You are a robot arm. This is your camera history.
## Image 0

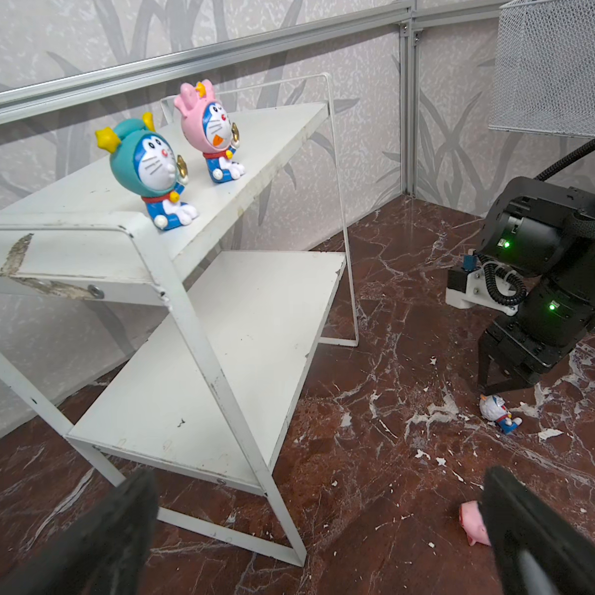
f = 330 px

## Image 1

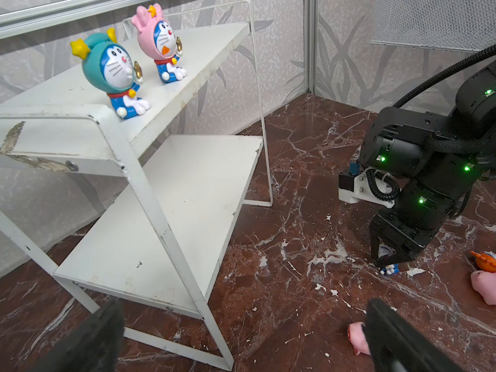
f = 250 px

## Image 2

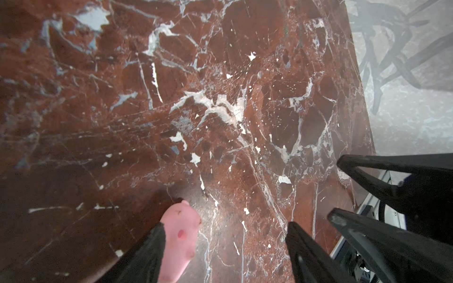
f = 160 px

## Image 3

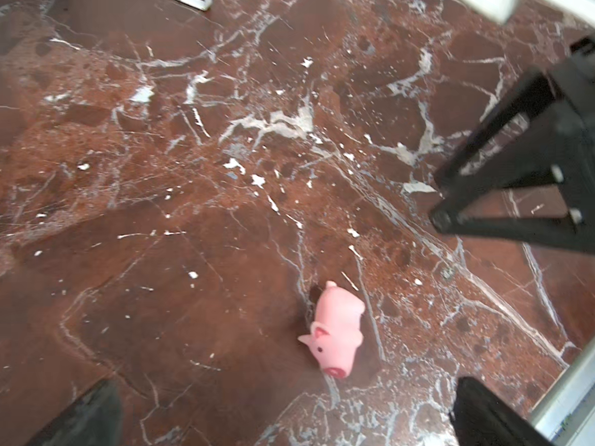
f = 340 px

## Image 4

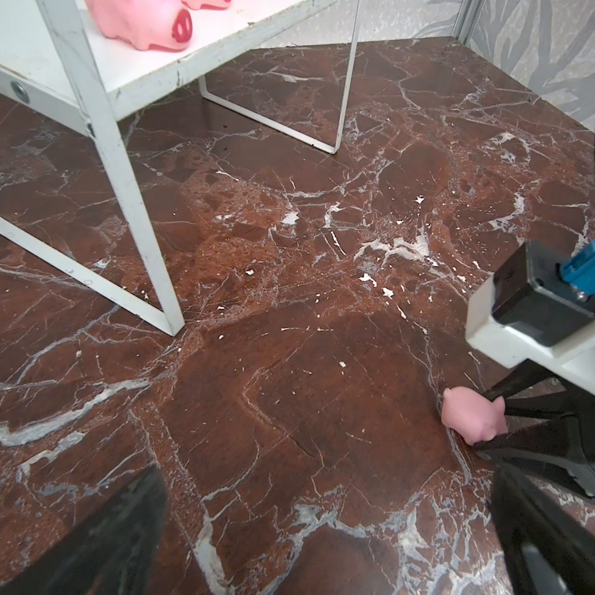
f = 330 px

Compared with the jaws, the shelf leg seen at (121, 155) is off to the left.
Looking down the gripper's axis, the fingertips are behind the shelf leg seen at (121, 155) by 0.098 metres.
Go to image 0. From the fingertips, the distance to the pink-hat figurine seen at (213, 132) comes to 0.181 metres.
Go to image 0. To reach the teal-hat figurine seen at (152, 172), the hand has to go left.
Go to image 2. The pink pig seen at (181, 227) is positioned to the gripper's left.
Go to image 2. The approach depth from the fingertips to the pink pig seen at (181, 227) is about 0.017 metres.
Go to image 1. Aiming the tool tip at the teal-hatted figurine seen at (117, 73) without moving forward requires 0.074 metres to the left and 0.070 metres up.
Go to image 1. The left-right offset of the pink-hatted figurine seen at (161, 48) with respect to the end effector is 0.060 metres to the left.
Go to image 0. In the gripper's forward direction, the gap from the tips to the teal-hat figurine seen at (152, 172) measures 0.099 metres.
